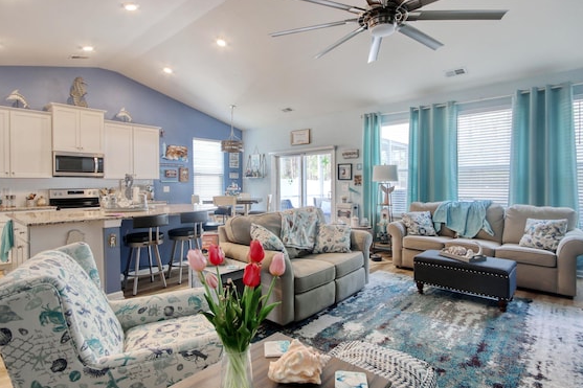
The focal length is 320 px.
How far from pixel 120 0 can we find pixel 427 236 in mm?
4822

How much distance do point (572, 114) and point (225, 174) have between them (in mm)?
6771

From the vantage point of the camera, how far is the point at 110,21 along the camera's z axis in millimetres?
3946

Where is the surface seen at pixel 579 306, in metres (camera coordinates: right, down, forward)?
(2.88, 1.13, 3.14)

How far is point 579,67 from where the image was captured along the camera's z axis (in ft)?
13.1

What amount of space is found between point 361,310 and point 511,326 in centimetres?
128

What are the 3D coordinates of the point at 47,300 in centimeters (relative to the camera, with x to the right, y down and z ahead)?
(-81, 35, 109)

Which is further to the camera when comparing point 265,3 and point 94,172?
point 94,172

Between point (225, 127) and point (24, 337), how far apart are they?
24.2 feet

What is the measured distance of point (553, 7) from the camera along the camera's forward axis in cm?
314

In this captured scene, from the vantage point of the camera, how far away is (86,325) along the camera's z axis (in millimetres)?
1275

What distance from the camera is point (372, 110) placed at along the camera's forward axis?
596 centimetres

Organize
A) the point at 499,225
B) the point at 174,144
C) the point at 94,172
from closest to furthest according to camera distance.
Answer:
1. the point at 499,225
2. the point at 94,172
3. the point at 174,144

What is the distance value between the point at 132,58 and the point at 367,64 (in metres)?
3.99

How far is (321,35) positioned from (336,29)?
0.74 feet

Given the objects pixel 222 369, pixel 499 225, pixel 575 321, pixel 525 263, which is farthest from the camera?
pixel 499 225

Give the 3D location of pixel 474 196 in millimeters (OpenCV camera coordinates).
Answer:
(2902, 29, 4960)

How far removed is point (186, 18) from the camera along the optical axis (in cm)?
414

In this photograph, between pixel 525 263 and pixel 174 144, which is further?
pixel 174 144

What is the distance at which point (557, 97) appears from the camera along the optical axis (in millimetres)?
4077

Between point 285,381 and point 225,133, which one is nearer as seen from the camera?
point 285,381

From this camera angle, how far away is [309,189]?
286 inches

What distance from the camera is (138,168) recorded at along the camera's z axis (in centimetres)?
628
